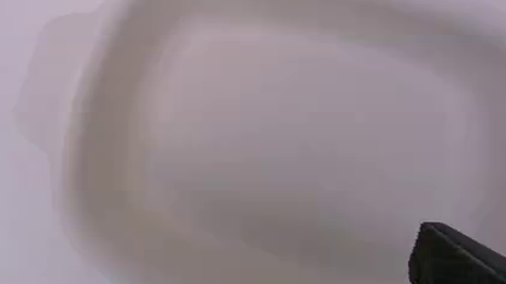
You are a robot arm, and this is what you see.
(1) How far ahead along the tool axis is the white dish located at (303, 123) from the TCP?
Solution: 12.0 centimeters
(2) sideways move needed to align with the white dish located at (303, 123)?
Solution: Right by 5.5 centimeters
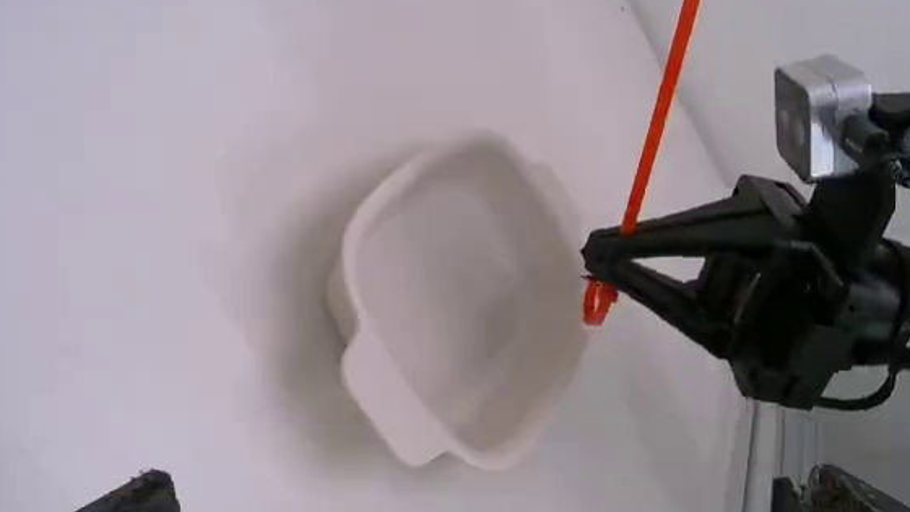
(3) How far ahead along the tool axis is the bowl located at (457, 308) from the TCP?
Solution: 25.0 centimeters
(4) sideways move needed to align with the bowl?
Solution: Left by 1.8 centimeters
